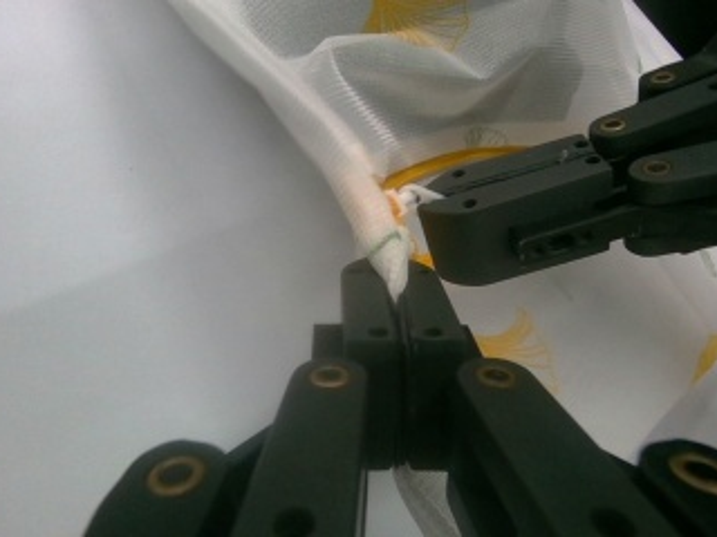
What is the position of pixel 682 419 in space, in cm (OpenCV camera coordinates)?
(14.1, 6.6, 21.7)

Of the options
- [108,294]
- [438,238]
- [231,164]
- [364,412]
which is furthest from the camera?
[231,164]

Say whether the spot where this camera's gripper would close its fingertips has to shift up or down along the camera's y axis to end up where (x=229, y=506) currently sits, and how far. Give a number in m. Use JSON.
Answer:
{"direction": "down", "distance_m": 0.020}

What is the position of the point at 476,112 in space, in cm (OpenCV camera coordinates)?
(4.6, -6.1, 19.2)

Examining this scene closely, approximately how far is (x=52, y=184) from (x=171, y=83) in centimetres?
5.8

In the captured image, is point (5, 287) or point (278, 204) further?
point (278, 204)

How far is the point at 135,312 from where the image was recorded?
137mm

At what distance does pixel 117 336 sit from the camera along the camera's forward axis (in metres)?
0.132

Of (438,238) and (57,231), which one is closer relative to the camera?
(438,238)

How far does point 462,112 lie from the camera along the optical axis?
0.622 feet

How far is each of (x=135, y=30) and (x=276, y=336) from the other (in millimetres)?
127

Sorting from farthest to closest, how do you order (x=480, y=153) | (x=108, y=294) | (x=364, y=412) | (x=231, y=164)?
(x=480, y=153)
(x=231, y=164)
(x=108, y=294)
(x=364, y=412)

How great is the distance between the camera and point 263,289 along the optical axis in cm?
15.5

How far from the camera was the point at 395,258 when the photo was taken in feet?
0.335

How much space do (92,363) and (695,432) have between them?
0.242 meters

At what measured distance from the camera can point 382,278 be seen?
0.103 meters

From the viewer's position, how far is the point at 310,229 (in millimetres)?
171

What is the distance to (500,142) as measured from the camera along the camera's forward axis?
7.87 inches

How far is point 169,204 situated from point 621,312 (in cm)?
19.9

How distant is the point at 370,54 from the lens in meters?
0.149

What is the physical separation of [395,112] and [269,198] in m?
0.055

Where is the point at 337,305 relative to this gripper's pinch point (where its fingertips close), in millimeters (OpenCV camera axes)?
(-12, 5, 49)

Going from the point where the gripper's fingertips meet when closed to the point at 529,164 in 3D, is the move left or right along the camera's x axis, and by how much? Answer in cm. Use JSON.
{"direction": "right", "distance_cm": 3.4}

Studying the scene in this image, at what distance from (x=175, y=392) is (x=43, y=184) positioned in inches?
2.91

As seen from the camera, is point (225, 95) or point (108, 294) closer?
point (108, 294)

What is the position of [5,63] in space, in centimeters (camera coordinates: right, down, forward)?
(-11.4, -6.6, 15.1)

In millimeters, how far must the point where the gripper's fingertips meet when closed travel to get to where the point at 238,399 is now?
55
